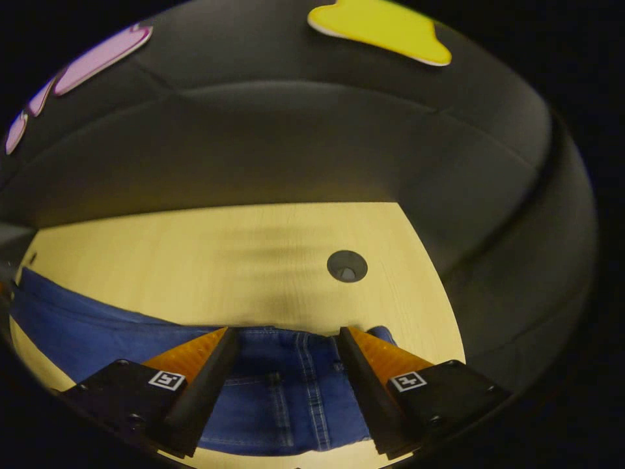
Can you measure the surface at [383, 191] to the surface at [342, 96] (centimeters)? 20.3 cm
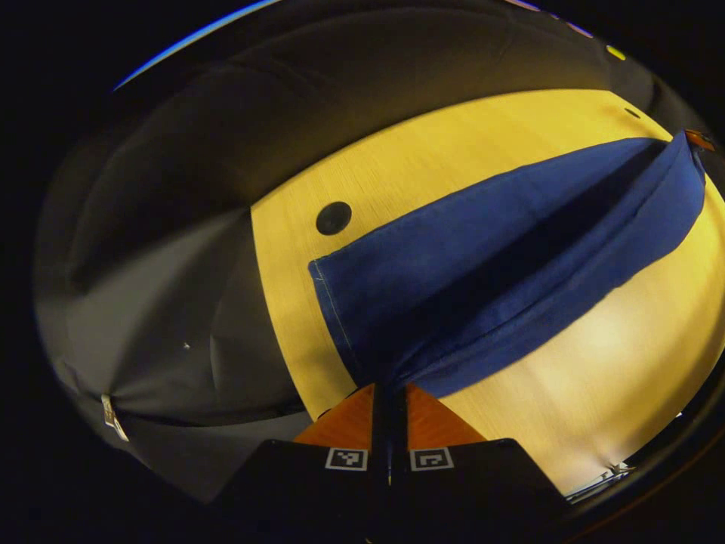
Can you measure the surface at [526, 264] to the surface at [243, 305] (centimeters)? 46.2 cm
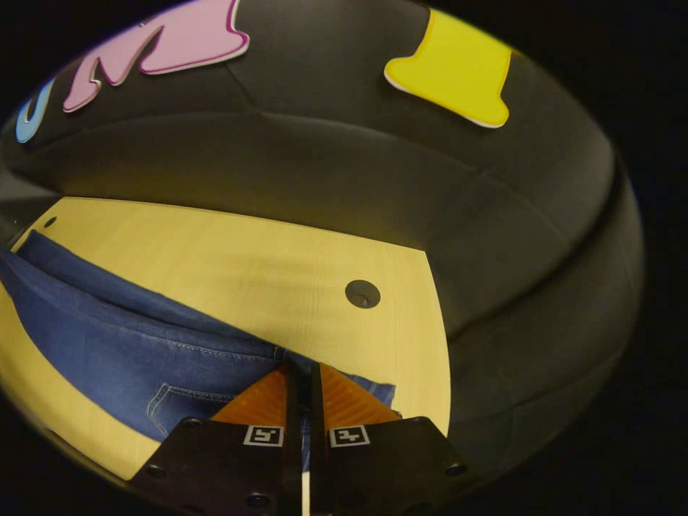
Can you measure the surface at [401, 338] to the surface at [329, 394] (centimeters)? 21.6 cm
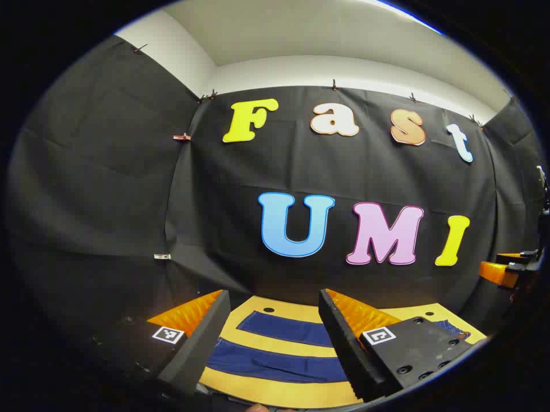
Can you measure the surface at [326, 344] to the surface at [382, 307] (centimeters)? 45.5 cm
